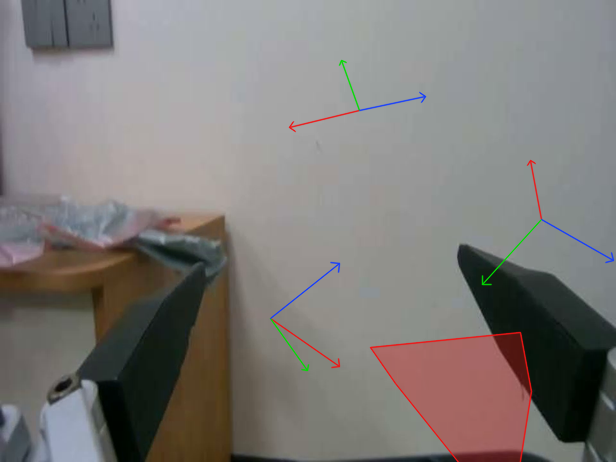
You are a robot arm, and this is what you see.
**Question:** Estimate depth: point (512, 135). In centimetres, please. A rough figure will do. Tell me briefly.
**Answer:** That's 54 cm.

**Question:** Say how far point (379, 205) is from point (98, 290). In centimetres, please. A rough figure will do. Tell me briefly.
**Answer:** Best guess: 45 cm.

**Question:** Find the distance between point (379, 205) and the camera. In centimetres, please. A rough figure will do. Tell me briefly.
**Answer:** That's 58 cm.

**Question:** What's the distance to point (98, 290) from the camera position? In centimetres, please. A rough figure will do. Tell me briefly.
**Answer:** Estimated at 29 cm.

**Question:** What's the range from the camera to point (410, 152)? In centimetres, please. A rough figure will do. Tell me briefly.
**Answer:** Depth: 56 cm.

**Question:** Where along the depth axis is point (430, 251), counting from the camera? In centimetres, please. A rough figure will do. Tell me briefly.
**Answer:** Approximately 58 cm.

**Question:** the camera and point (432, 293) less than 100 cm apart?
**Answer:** yes

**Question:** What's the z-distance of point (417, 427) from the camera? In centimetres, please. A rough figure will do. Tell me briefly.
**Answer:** Approximately 62 cm.

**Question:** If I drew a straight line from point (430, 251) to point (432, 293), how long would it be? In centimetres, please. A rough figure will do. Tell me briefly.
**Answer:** Approximately 6 cm.

